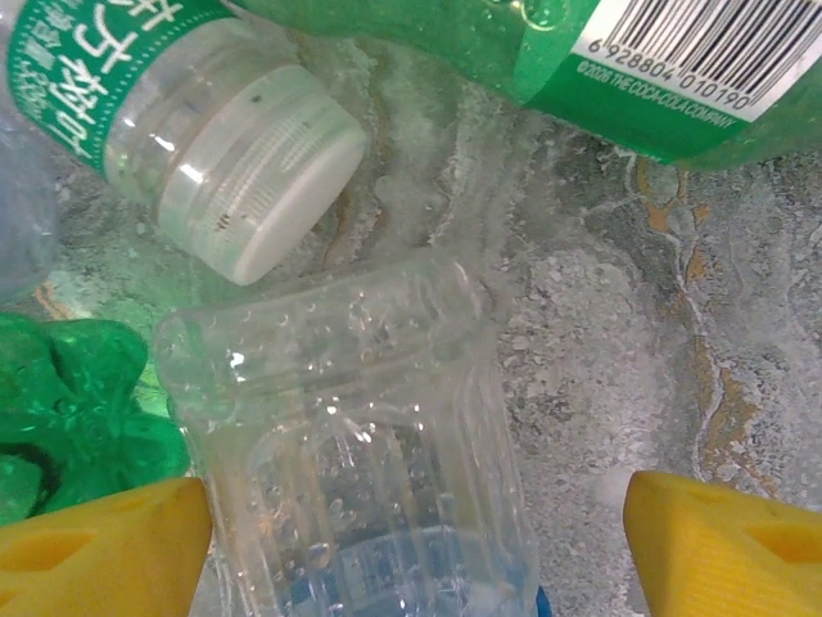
Which side of the small white-labelled bottle at pixel (212,131), right or left in the camera view, faces away from the green bottle at pixel (698,84)?
Answer: left
If the green bottle at pixel (698,84) stays put and the small white-labelled bottle at pixel (212,131) is nudged so they separate, which way is the small white-labelled bottle at pixel (212,131) nudged, right or left, as the camera sees it?
Answer: left
